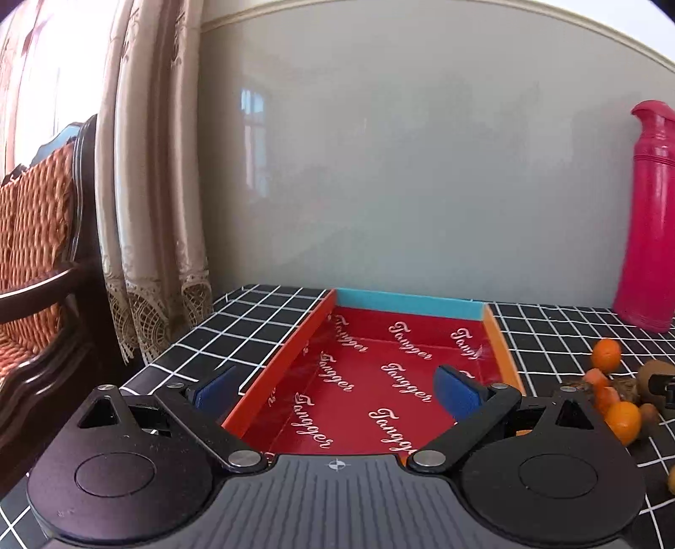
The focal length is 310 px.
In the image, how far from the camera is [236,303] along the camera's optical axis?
1.528 feet

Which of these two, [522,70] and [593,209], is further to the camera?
[593,209]

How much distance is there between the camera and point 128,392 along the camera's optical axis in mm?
247

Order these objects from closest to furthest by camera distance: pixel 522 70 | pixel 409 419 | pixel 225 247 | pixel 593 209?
1. pixel 409 419
2. pixel 522 70
3. pixel 593 209
4. pixel 225 247

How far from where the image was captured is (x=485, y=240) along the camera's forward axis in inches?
18.94

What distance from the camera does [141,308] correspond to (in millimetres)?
479

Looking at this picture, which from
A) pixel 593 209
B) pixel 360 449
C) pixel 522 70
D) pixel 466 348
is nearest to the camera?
pixel 360 449

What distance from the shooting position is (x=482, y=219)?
47.2 cm

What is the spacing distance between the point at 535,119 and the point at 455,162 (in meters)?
0.172

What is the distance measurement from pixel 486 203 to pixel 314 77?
36.4cm

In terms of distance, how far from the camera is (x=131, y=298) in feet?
1.548

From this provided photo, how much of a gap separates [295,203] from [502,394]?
0.509 metres

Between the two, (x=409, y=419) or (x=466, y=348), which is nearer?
(x=409, y=419)

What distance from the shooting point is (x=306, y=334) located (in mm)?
275

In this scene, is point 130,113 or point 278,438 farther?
point 130,113

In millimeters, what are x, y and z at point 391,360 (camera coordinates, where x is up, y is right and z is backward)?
(-72, 56, -321)

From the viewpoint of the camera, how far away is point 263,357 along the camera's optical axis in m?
0.327

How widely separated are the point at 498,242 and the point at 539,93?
0.283 meters

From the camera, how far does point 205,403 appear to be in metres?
0.101

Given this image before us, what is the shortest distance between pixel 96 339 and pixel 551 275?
0.904 meters

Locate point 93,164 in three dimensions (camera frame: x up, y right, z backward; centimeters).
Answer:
(26.4, -50.9, -47.0)

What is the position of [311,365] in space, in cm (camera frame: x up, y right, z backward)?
(-7.0, -2.4, -29.1)

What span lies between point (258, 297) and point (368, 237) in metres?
0.209
